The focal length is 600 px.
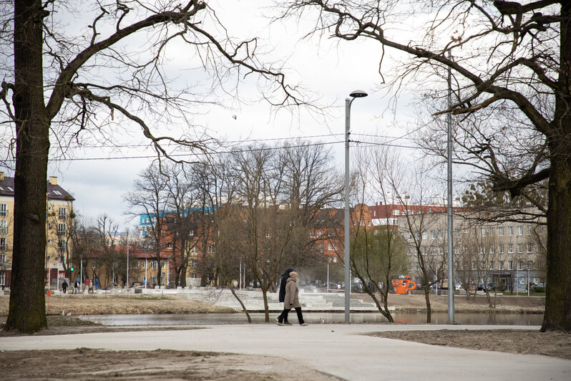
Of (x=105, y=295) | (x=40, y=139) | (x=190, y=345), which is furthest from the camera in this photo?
(x=105, y=295)

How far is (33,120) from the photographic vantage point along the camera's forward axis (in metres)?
13.0

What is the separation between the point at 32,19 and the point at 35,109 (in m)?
1.96

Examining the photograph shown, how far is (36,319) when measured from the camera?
13.4m

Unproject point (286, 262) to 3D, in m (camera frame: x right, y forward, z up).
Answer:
(0.08, 46.31, -5.55)

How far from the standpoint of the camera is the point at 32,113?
43.5 feet

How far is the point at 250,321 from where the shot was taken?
24.7 m

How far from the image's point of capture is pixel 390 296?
2454 inches

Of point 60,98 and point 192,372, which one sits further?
point 60,98

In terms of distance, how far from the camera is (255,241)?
24.8 meters

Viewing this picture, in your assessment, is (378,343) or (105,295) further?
(105,295)

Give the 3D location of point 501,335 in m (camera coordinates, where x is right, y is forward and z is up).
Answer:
(4.35, 12.06, -2.91)

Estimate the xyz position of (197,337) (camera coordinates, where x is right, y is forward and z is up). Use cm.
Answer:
(-170, 1152, -282)

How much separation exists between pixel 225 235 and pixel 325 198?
28.2m

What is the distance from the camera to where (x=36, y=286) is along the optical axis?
13.4 metres

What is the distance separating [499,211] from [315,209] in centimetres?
3702

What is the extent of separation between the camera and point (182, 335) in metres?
12.2

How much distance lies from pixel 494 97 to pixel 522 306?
52.3 metres

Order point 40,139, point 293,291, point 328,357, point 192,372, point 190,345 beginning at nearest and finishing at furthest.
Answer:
point 192,372 < point 328,357 < point 190,345 < point 40,139 < point 293,291

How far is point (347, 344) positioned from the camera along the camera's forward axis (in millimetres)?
9961

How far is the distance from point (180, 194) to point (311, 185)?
1501 centimetres

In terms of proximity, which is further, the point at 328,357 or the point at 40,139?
the point at 40,139

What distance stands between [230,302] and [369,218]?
907 inches
